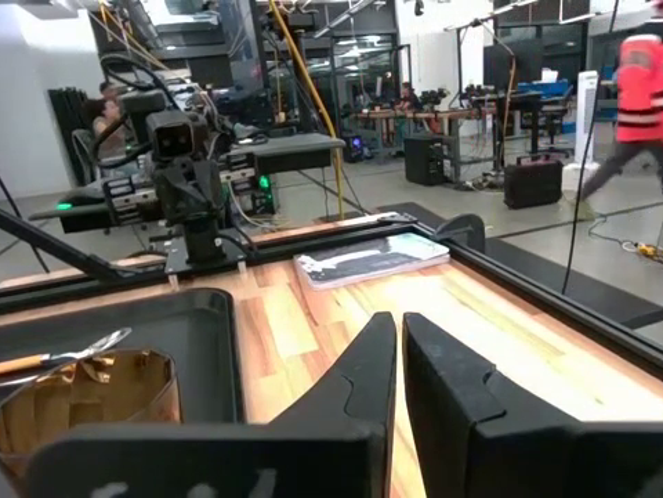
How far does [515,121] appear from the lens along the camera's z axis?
4870 millimetres

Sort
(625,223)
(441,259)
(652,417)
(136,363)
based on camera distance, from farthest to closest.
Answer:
(625,223) → (441,259) → (652,417) → (136,363)

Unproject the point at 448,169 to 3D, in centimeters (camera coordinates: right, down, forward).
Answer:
(134.6, -91.0, 505.1)

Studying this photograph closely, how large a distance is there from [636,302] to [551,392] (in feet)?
7.263

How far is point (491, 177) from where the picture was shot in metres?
4.594

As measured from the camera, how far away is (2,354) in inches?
21.23

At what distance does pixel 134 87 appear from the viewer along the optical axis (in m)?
0.572

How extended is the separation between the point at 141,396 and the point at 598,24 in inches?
229.28

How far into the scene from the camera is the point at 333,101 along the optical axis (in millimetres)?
5302

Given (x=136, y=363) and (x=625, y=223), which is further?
(x=625, y=223)

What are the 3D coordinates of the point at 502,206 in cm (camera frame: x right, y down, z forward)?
(155.5, -38.2, 396.4)

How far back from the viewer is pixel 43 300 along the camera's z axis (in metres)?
0.679

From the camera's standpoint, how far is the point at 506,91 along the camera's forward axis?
452.3 cm

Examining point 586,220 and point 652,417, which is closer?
point 652,417

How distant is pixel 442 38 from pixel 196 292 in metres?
5.414

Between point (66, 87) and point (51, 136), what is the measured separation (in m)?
0.588

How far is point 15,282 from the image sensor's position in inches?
29.82
